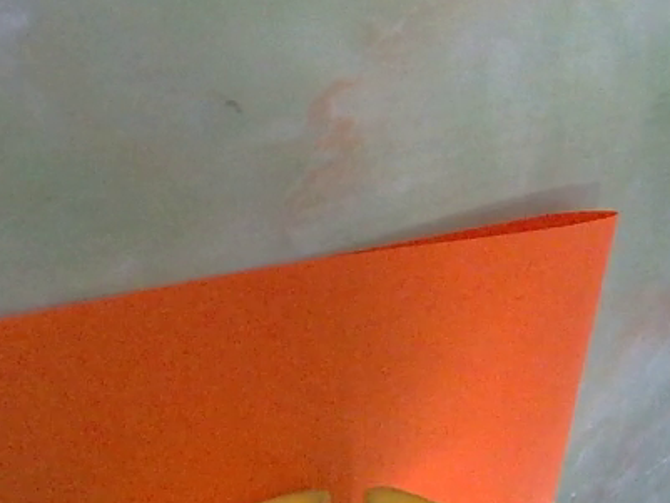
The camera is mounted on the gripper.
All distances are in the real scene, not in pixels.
<question>Report the point-to-point distance between pixel column 355, row 276 and pixel column 545, row 268. Roughly is fine.</question>
<answer>Approximately 41 mm</answer>
<question>what's the real distance pixel column 326, row 433 to pixel column 331, row 452
Roughly is fine.</question>
<answer>Approximately 3 mm</answer>
<question>Which is nearest the camera out of pixel column 545, row 268 and pixel column 326, row 433?</question>
<answer>Pixel column 326, row 433</answer>
